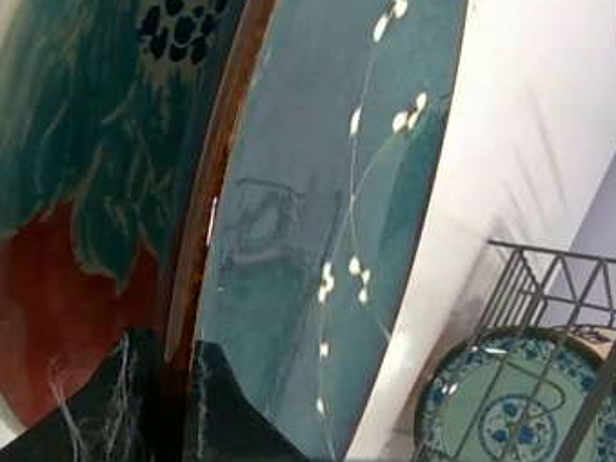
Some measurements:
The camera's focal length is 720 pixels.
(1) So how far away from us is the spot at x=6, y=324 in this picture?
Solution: Around 16.0 centimeters.
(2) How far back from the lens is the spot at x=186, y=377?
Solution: Around 11.3 centimeters.
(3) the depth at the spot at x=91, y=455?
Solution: Around 7.9 centimeters.
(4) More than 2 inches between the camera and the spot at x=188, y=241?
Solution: Yes.
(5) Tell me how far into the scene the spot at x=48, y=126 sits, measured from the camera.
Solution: Around 15.5 centimeters.
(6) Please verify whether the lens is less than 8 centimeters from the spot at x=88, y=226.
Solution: No.
